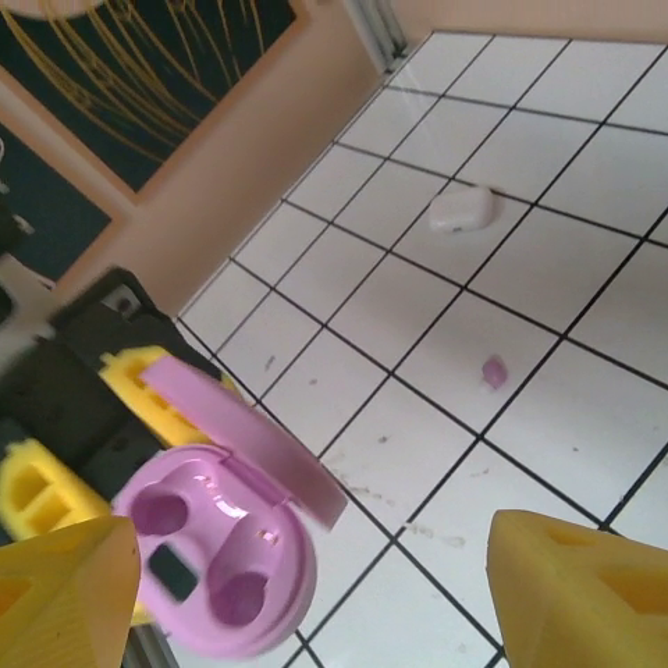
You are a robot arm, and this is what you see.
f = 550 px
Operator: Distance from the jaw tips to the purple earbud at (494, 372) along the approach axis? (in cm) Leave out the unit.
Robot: 30
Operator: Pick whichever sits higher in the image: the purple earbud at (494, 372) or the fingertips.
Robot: The purple earbud at (494, 372)
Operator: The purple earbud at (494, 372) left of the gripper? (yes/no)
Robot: No
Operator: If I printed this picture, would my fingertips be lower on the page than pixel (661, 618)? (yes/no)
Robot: No
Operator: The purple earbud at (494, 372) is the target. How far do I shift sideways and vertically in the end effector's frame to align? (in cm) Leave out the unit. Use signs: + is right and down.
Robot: (15, 14)
